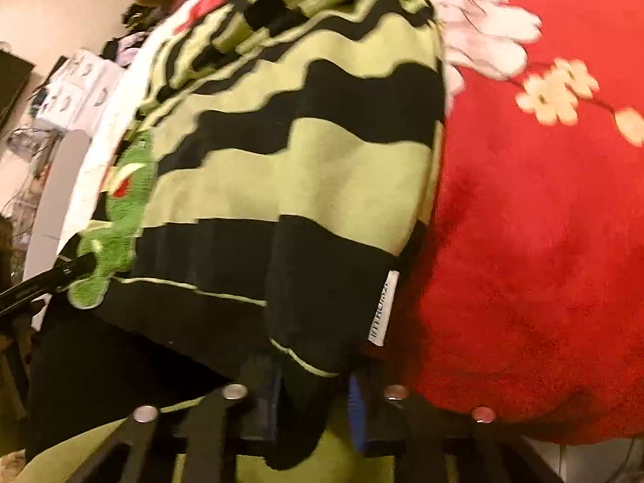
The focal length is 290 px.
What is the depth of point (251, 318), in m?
0.144
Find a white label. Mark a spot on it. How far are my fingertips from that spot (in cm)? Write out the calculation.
Where the fingertips would meet: pixel (317, 344), depth: about 12.9 cm
White label: pixel (381, 312), depth: about 9.7 cm
Forward = object depth - fingertip depth = 9.7 - 12.9 = -3.2 cm
Right of the fingertips: about 2.2 cm
Down from the fingertips: about -2.0 cm
Straight-line distance = sqrt(forward^2 + right^2 + down^2) = sqrt((-3.2)^2 + 2.2^2 + (-2.0)^2) = 4.4 cm
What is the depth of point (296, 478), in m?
0.127
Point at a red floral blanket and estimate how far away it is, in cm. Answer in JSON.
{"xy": [556, 246], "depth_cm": 7.4}
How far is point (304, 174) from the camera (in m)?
0.108
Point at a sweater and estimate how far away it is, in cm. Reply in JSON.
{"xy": [317, 164], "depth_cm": 10.8}
